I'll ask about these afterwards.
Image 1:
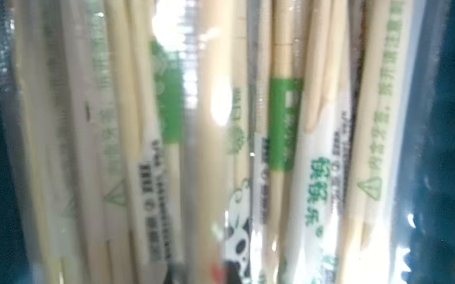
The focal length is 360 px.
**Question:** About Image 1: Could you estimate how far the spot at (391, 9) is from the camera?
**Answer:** 3.8 inches or so.

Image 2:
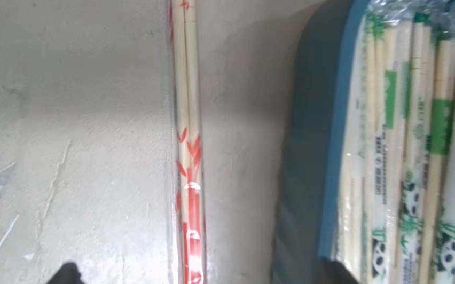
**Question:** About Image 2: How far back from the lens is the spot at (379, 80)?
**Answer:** Around 7.0 inches.

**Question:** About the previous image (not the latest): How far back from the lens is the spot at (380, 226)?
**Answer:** About 4.5 inches from the camera.

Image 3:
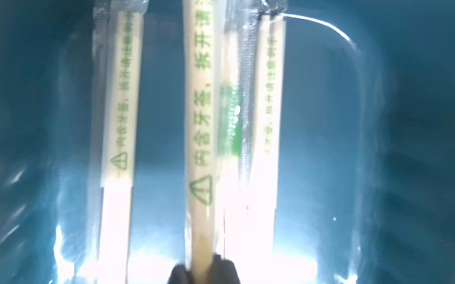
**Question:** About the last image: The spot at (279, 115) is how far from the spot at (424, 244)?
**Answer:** It's about 2.7 inches.

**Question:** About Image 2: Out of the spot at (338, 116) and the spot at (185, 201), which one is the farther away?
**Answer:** The spot at (185, 201) is the farther one.

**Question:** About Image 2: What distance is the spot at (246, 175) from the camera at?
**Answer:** Around 7.6 inches.

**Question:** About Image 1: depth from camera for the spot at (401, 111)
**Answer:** Its depth is about 4.1 inches.

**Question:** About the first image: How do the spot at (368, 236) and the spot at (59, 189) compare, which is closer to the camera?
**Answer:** That would be the spot at (59, 189).

